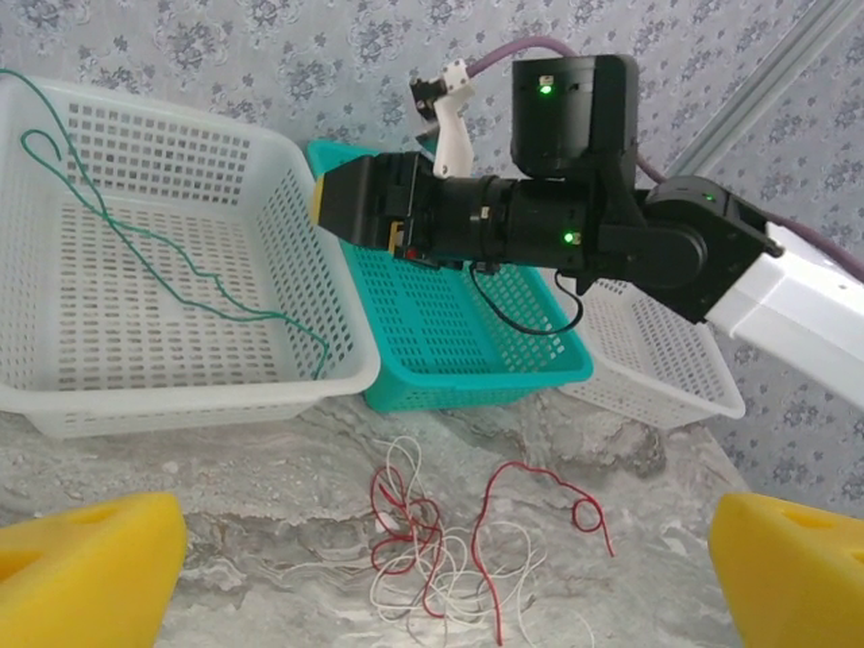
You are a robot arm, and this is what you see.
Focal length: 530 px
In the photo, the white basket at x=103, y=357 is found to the left of the gripper.
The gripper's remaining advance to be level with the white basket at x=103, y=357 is 30.3 cm.
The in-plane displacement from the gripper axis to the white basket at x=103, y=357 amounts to 27.9 cm to the left and 13.7 cm down.
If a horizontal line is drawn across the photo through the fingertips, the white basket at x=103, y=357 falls above it.
